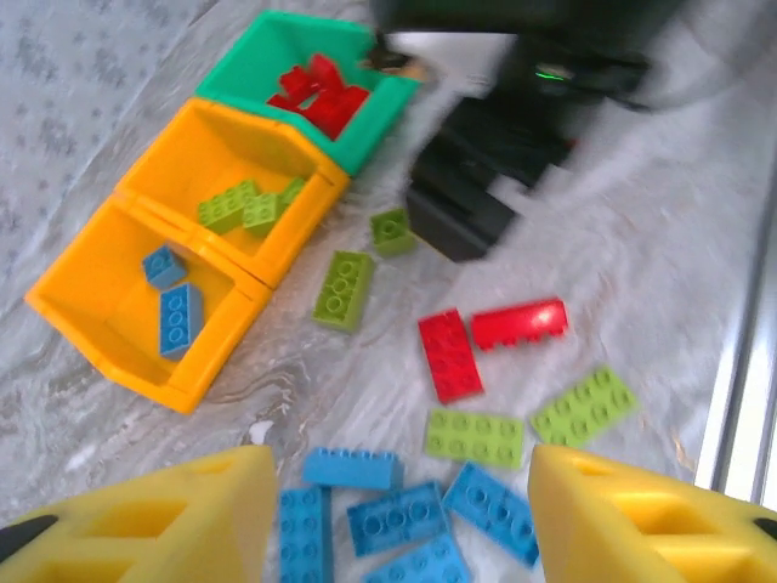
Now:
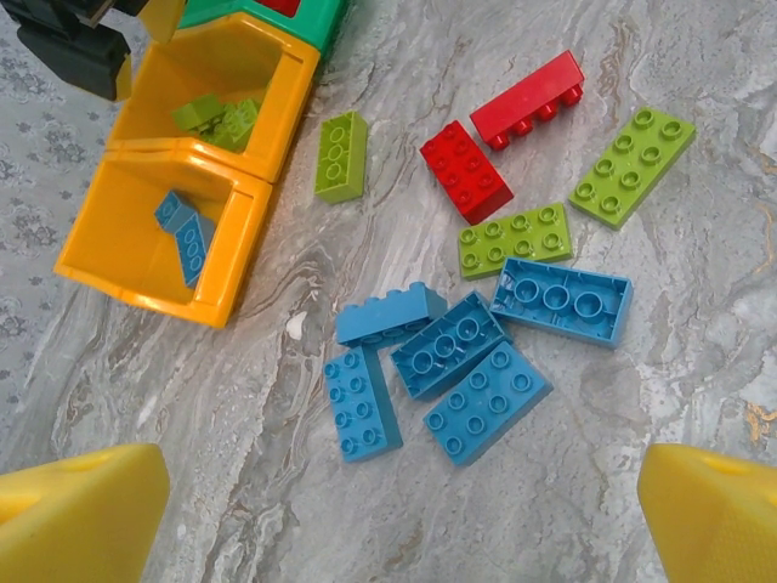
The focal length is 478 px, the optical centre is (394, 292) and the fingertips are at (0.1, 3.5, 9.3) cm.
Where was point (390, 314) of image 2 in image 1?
[356, 474]
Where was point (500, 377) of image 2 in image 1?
[437, 563]
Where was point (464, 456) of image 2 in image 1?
out of view
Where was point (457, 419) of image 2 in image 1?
out of view
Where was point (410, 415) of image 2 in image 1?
[348, 565]
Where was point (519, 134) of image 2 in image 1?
[504, 343]
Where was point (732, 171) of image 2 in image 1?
[655, 447]
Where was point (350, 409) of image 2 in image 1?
[296, 545]
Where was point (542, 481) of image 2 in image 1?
out of view
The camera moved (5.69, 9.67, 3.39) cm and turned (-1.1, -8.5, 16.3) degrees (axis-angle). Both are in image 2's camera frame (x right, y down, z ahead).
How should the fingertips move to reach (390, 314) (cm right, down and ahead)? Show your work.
Match in image 1: (356, 474)
Lens distortion: small
Corrected for the turn = (356, 474) rotated by (1.1, 8.5, -16.3) degrees = (477, 458)
Parallax in y = 458 − 314 = 144 px
Pixels from centre = 458 − 292 = 166 px
Depth = (focal length × move down − pixels from centre × move ahead) ÷ parallax = (478 × 9.67 − 166 × 3.39) ÷ 144 = (4622.26 − 562.74) ÷ 144 = 4059.52 ÷ 144 = 28.2 cm
Right of the camera = (x − centre x) × depth ÷ focal length = (390 − 394) × 28.2 ÷ 478 = -0.2 cm
Down from the camera = (y − centre y) × depth ÷ focal length = (314 − 292) × 28.2 ÷ 478 = 1.3 cm
From the fingertips = (right, down, depth) − fingertips = (-0.2, 1.3, 28.2) − (0.1, 3.5, 9.3) = (-0.3, -2.2, 18.9) cm
Between the fingers? no
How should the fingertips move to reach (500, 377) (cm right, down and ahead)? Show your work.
Match in image 1: (437, 563)
Lens distortion: small
Corrected for the turn = (437, 563) rotated by (1.1, 8.5, -16.3) degrees = (584, 527)
Parallax in y = 527 − 377 = 150 px
Pixels from centre = 527 − 292 = 235 px
Depth = (focal length × move down − pixels from centre × move ahead) ÷ parallax = (478 × 9.67 − 235 × 3.39) ÷ 150 = (4622.26 − 796.65) ÷ 150 = 3825.61 ÷ 150 = 25.5 cm
Right of the camera = (x − centre x) × depth ÷ focal length = (500 − 394) × 25.5 ÷ 478 = 5.7 cm
Down from the camera = (y − centre y) × depth ÷ focal length = (377 − 292) × 25.5 ÷ 478 = 4.5 cm
From the fingertips = (right, down, depth) − fingertips = (5.7, 4.5, 25.5) − (0.1, 3.5, 9.3) = (5.6, 1.0, 16.2) cm
Between the fingers? no
